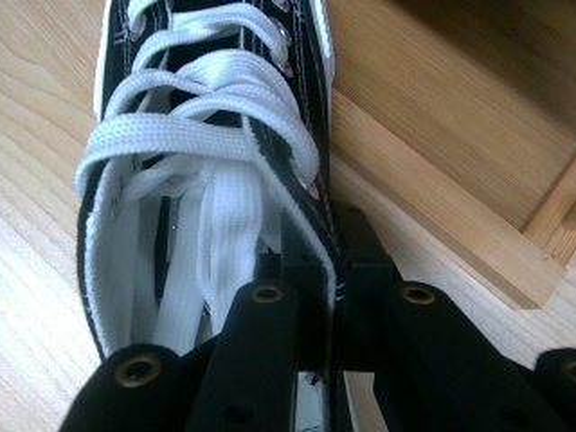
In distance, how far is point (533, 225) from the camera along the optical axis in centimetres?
15.9

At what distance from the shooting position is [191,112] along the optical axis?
3.33 inches

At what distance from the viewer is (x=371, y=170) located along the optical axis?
16.3 cm

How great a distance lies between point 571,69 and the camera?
0.187 meters

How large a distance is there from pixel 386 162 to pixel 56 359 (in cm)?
14.8

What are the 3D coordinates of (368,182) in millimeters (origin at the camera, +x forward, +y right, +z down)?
(170, 34, -14)

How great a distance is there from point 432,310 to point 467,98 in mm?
142

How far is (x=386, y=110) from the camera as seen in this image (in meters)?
0.175

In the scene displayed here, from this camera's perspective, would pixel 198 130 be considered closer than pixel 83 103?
Yes

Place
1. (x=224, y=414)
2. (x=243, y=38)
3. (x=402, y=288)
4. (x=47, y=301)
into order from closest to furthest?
(x=224, y=414)
(x=402, y=288)
(x=243, y=38)
(x=47, y=301)

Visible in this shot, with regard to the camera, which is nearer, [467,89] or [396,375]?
[396,375]

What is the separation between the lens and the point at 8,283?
148 millimetres

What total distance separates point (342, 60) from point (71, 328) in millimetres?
161

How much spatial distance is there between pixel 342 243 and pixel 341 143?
0.086m

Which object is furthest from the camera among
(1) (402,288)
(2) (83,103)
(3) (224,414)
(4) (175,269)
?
(2) (83,103)

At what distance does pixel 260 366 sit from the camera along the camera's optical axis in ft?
0.184

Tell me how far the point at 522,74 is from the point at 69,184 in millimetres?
209

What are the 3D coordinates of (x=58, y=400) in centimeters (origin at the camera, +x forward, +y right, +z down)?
(13.8, -8.3, 6.6)

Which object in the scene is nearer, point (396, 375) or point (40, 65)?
point (396, 375)

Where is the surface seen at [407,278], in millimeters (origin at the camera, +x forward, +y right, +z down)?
(160, 48, 25)

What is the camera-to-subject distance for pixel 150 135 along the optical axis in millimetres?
78

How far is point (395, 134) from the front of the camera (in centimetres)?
17.2

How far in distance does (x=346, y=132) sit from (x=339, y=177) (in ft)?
0.063
